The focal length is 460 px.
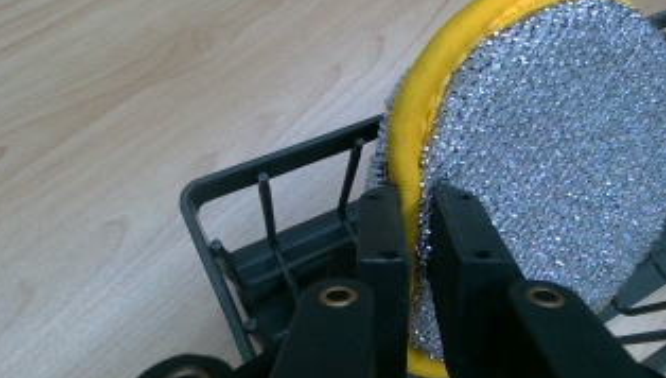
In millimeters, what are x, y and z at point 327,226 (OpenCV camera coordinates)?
(-2, 14, 172)

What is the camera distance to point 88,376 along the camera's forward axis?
0.615ft

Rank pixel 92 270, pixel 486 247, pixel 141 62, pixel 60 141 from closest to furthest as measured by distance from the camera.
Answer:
pixel 486 247, pixel 92 270, pixel 60 141, pixel 141 62

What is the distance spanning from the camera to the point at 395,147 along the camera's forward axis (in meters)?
0.095

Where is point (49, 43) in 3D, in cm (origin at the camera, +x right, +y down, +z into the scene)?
(-14.2, -7.3, 24.5)

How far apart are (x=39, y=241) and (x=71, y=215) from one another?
0.016 m

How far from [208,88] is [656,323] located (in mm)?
257

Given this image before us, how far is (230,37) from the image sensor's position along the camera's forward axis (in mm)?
256

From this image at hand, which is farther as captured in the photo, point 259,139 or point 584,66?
point 259,139

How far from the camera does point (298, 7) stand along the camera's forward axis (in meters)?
0.269

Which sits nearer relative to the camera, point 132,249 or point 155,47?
point 132,249

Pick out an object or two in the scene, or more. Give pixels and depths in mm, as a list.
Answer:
- round scrubber (556, 156): 102 mm

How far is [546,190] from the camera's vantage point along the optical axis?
0.350 feet

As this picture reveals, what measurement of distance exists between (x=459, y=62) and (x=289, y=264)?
0.323 ft

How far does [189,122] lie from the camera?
0.769 feet

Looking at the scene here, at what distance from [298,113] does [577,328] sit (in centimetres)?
19.8

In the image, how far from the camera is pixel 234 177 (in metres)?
0.114

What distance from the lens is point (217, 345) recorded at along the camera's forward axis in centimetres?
19.5
